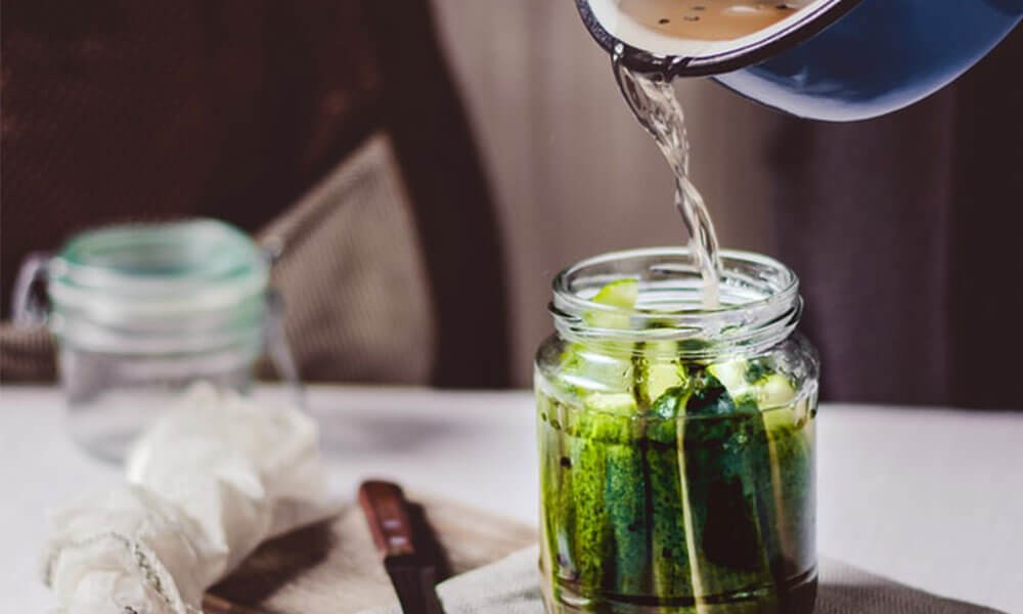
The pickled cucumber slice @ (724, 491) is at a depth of 0.708 m.
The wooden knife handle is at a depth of 0.859 m.
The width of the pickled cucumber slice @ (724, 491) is 0.025 m.
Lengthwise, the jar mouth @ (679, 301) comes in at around 0.083 m.
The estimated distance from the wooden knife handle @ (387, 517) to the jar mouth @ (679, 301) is 0.161 m.
